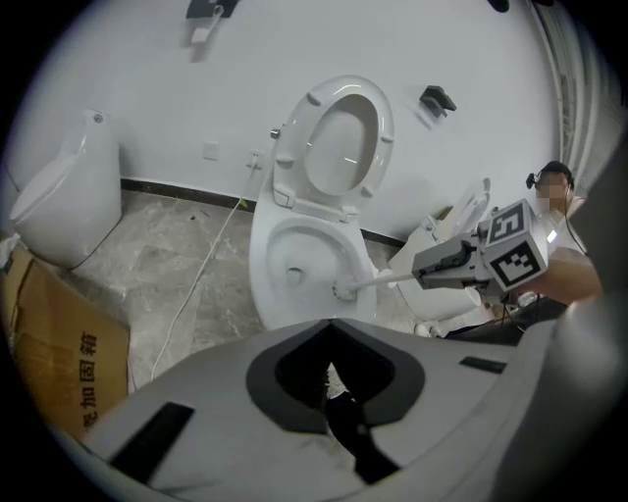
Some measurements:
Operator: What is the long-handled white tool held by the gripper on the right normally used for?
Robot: It is used for scrubbing the inside of a toilet bowl.
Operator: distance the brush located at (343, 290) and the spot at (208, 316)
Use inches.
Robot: 21.1 inches
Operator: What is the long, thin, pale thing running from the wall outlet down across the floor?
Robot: A power cord
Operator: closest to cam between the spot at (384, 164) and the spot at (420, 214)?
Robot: the spot at (384, 164)
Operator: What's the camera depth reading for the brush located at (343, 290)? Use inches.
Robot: 17.5 inches
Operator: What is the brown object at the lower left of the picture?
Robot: A cardboard box
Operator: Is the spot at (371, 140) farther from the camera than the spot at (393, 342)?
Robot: yep
